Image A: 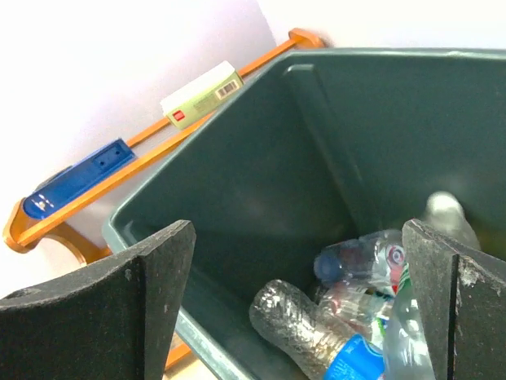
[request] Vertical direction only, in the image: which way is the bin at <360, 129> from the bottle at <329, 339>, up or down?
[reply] up
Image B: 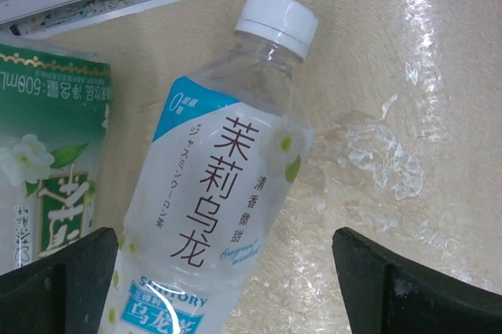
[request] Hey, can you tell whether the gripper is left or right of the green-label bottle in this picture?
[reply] right
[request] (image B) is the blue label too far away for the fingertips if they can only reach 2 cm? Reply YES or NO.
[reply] YES.
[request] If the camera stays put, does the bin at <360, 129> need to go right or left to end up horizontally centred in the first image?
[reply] left
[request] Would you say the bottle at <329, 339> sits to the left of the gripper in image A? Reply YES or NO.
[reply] NO.
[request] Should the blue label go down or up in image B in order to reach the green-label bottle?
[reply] up
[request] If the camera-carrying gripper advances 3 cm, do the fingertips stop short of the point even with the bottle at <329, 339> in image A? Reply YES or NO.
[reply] NO.
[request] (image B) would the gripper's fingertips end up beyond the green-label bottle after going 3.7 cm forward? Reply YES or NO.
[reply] YES.
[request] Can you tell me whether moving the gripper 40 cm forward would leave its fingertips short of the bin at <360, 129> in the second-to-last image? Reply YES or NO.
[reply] NO.
